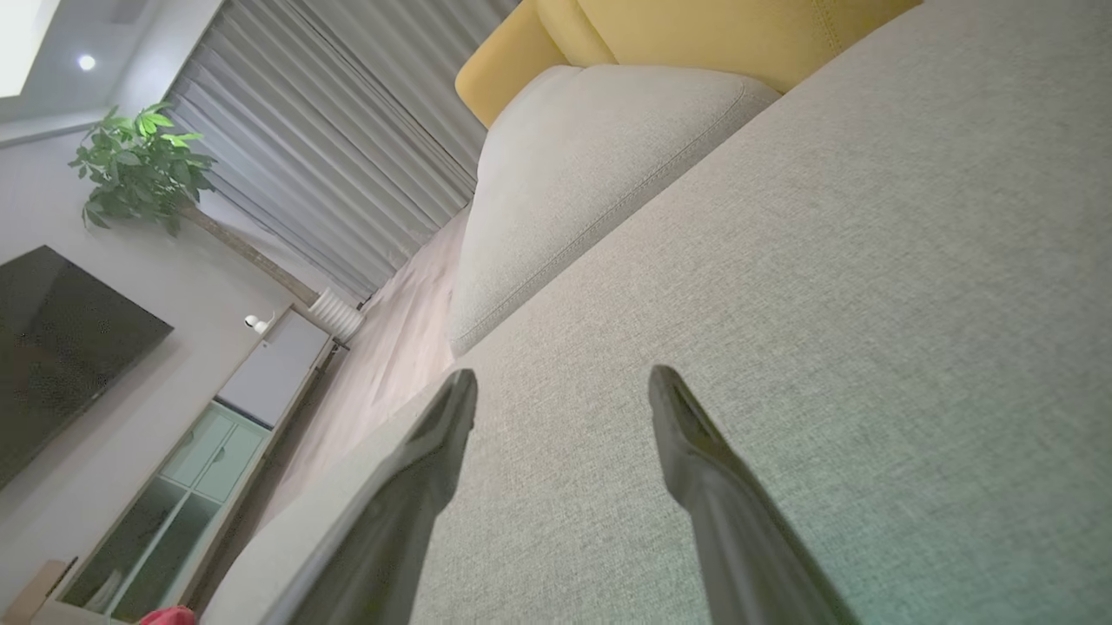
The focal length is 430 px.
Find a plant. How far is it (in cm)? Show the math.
Location: (140, 165)
Edges: (135, 219), (148, 106)
Span in the image = sqrt((148 - 135)**2 + (219 - 106)**2) = 114 px
Physical span ~ 71.7 cm
Depth = focal length * physical span / span in the image = 430 * 71.7 / 114 = 270.4 cm
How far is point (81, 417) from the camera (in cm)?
188.6
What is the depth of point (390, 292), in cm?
339.4
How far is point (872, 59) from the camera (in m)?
0.282
